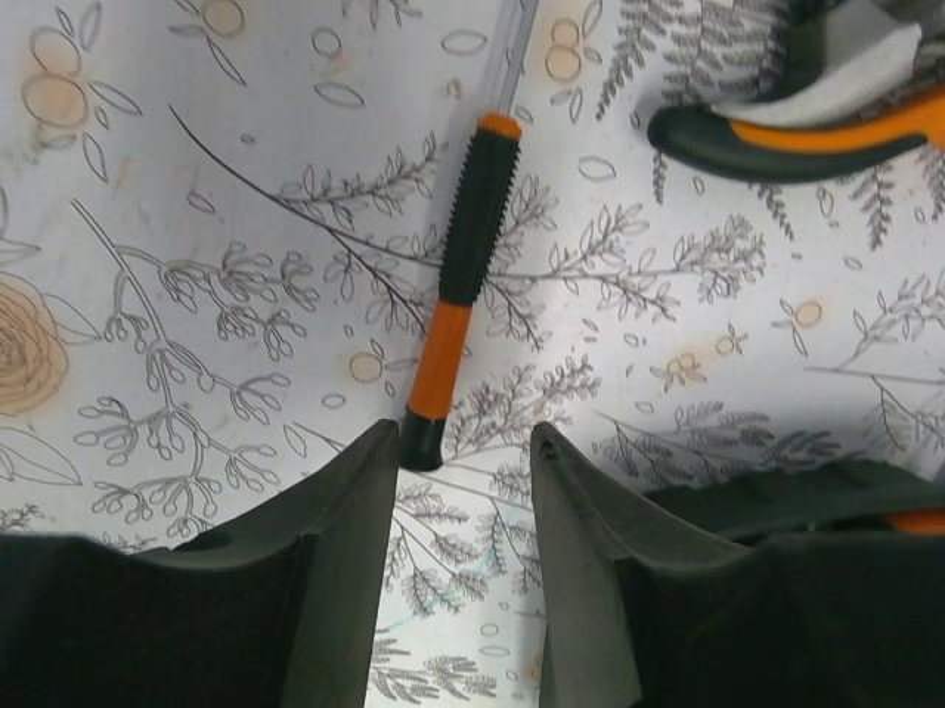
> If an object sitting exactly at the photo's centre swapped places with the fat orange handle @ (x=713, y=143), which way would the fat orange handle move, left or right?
Left
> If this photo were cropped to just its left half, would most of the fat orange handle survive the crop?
No
